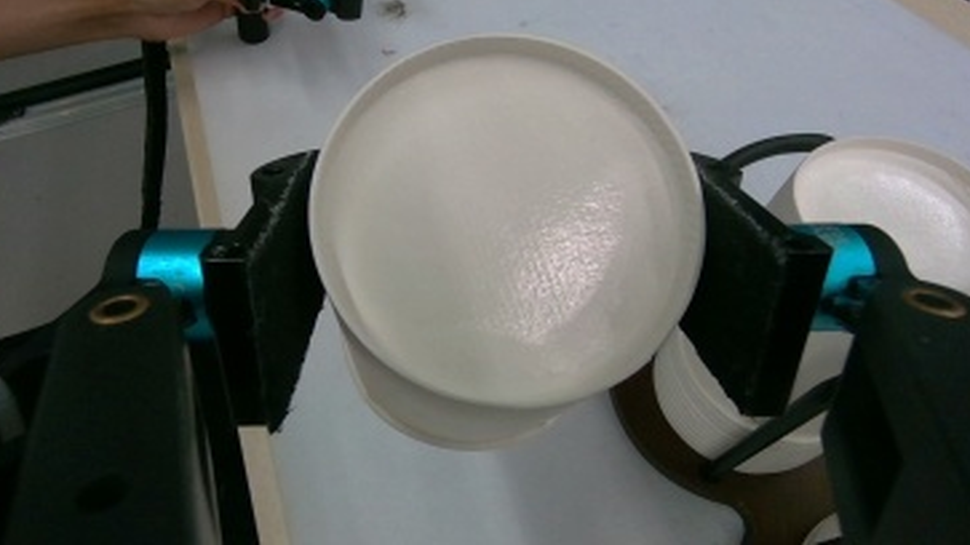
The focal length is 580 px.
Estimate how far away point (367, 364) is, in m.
0.094
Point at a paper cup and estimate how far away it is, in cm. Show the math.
Position in the image: (509, 204)
Opposite edges: (329, 293), (693, 169)
Size in the image = √((693 − 329)² + (293 − 169)²) = 385 px
True size ≈ 6.1 cm
Distance from the camera = focal length × true size / size in the image = 580 × 6.1 / 385 = 9.2 cm
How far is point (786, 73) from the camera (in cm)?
39.2
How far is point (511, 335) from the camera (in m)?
0.089
